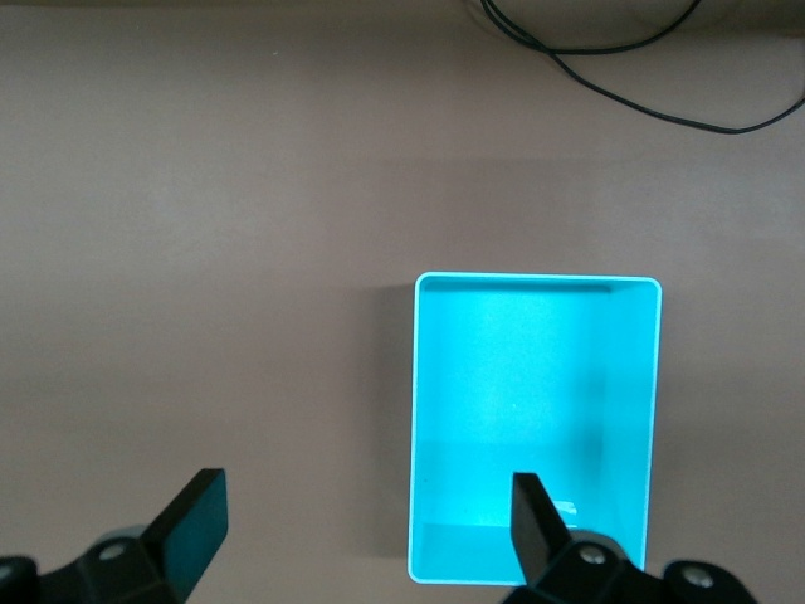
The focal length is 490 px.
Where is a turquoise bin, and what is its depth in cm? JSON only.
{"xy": [535, 365], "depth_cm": 58.0}
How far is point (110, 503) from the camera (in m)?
0.604
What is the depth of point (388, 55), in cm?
56.6
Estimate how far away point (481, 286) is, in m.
0.575
